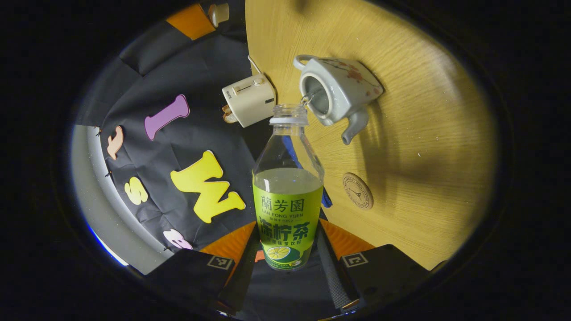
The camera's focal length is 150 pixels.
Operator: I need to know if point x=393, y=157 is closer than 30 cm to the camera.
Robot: yes
